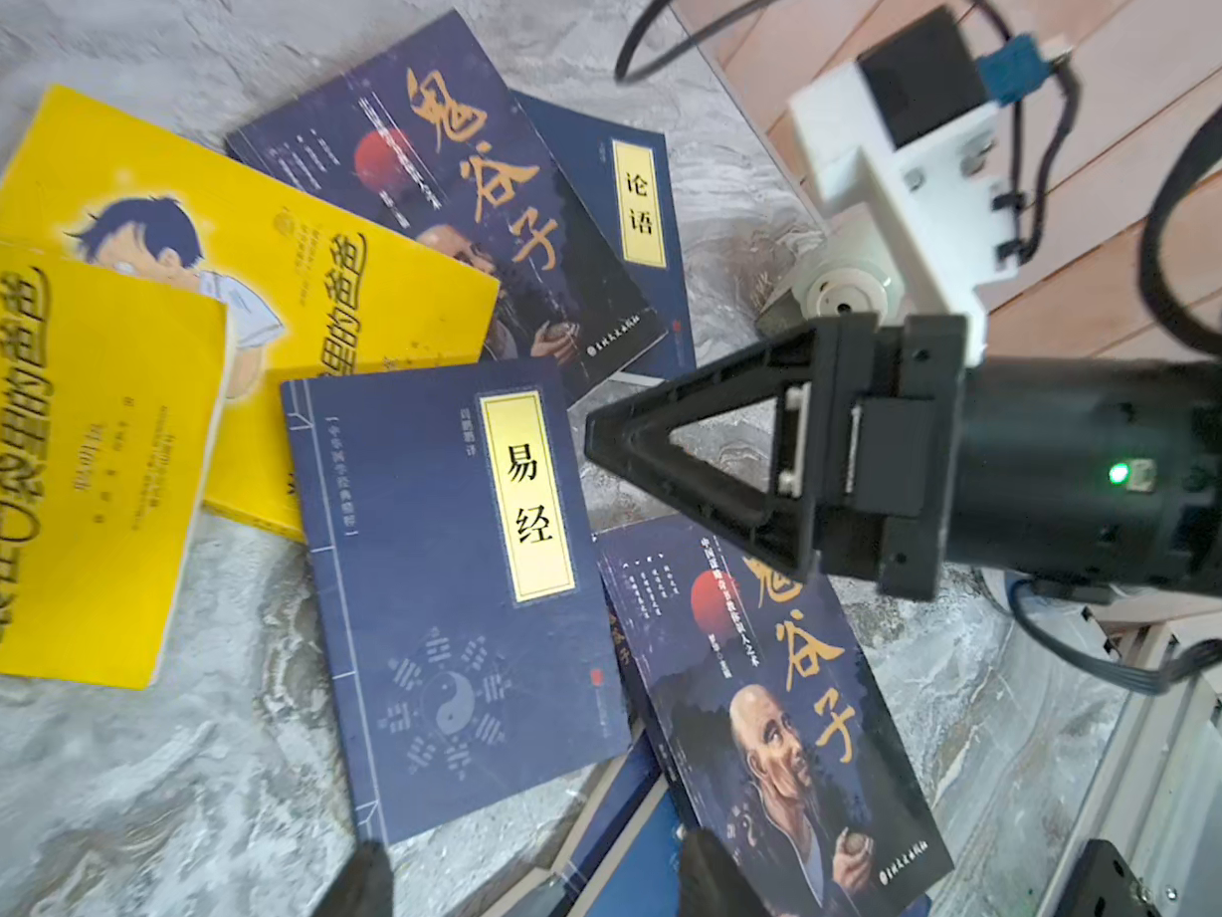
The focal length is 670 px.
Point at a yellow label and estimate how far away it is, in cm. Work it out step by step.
Pixel: (530, 497)
Edge pixels: (507, 394), (545, 595)
Apparent span = sqrt((545 - 507)^2 + (595 - 394)^2) = 205 px
Physical span ≈ 9.2 cm
Distance = focal length * physical span / apparent span = 670 * 9.2 / 205 = 30.1 cm
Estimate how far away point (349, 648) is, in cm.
27.6
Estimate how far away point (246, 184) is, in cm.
30.5
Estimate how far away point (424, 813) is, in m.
0.274
